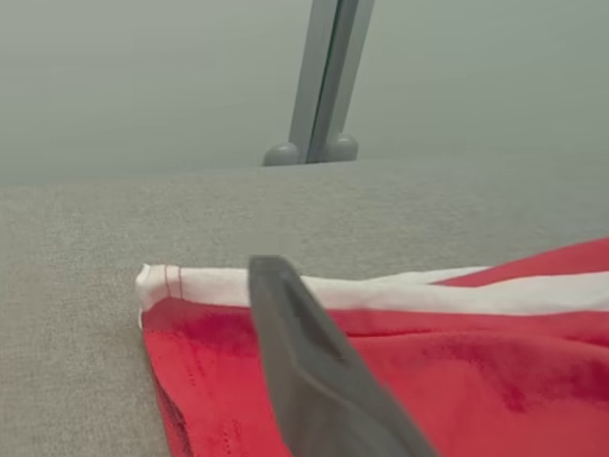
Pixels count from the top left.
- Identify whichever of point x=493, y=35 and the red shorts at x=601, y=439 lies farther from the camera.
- Point x=493, y=35
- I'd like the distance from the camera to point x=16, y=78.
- Approximately 54.9 cm
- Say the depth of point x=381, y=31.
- Approximately 70.6 cm
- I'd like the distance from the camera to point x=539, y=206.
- Approximately 40.0 cm
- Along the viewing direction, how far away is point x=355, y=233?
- Approximately 34.2 cm
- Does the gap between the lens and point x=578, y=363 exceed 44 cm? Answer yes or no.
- No
